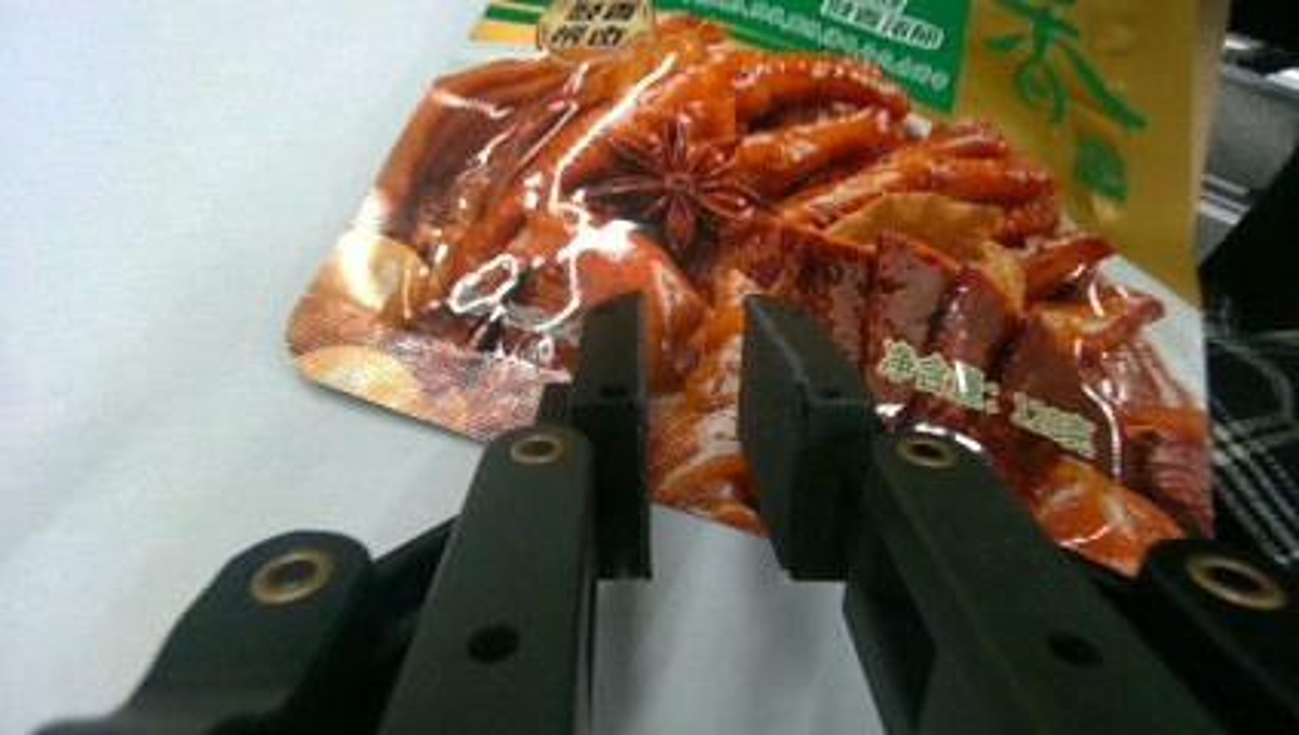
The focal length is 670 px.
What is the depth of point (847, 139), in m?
0.136
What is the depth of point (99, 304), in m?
0.119
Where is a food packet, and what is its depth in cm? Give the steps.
Location: (905, 163)
Endpoints: (321, 272), (1188, 288)
Size in pixels = sqrt((1188 - 321)^2 + (288 - 272)^2) = 867 px
Actual size: about 17.0 cm
Depth = focal length * actual size / size in pixels = 670 * 17.0 / 867 = 13.1 cm
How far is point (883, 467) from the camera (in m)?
0.070
